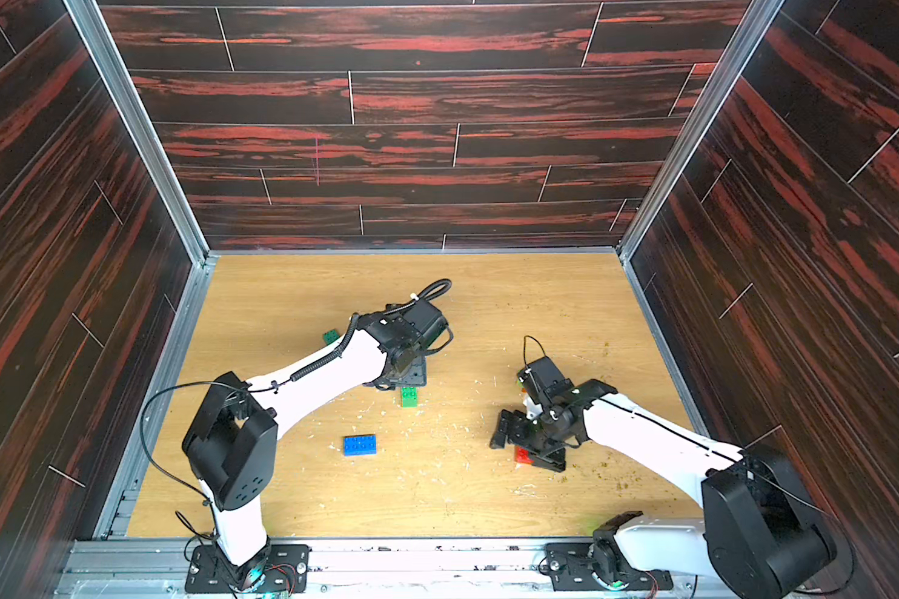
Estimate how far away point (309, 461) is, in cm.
88.0
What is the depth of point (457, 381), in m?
0.977
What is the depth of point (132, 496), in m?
0.846
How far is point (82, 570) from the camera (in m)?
0.760
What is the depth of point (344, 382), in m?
0.555
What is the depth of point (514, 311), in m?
1.104
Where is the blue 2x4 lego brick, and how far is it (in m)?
(363, 445), 0.869 m
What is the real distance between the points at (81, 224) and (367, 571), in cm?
79.3
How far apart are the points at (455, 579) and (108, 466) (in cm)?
69.1
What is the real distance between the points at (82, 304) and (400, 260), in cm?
72.4
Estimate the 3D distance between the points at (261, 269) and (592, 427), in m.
0.906
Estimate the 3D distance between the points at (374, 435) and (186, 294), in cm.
66.5
